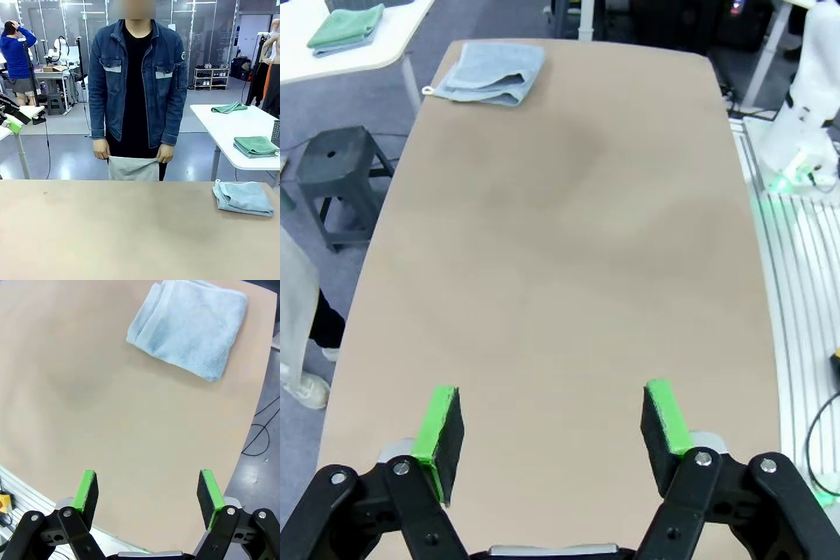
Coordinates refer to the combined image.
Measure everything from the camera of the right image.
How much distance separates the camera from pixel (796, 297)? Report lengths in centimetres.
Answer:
around 73.3 cm
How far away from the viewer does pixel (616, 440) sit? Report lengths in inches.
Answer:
around 19.0 in
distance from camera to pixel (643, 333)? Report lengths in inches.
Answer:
around 21.5 in
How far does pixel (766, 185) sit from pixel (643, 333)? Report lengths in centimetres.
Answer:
around 54.0 cm
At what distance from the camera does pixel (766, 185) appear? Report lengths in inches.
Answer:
around 33.3 in
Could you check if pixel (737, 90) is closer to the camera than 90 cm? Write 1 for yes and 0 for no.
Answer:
0
